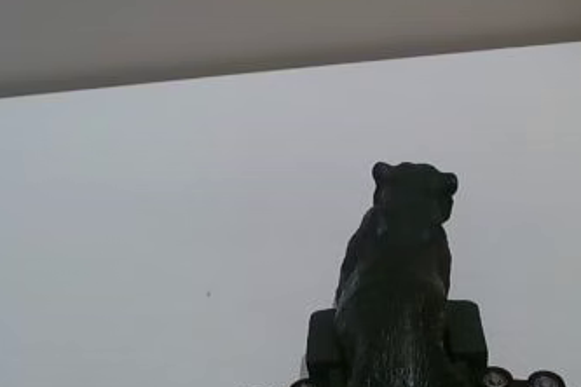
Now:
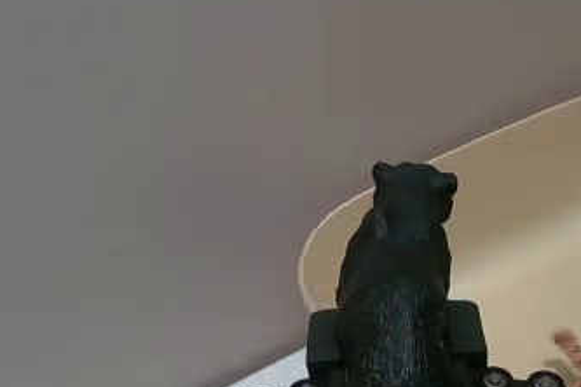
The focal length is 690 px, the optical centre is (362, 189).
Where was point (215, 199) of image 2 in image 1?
out of view
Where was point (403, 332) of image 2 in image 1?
moved
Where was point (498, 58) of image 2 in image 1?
out of view
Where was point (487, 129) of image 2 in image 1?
out of view
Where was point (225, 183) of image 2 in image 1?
out of view
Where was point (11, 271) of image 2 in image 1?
out of view
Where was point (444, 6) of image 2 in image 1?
out of view
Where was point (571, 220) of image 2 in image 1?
out of view
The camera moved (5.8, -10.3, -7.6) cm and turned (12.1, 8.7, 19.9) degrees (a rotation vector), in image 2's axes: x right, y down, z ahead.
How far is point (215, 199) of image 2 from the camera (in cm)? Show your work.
Same point in image 1: out of view, so can't triangulate
Depth ≈ 29.8 cm
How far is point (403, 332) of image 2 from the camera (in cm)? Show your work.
Same point in image 1: it moved, so can't triangulate
Depth ≈ 14.8 cm
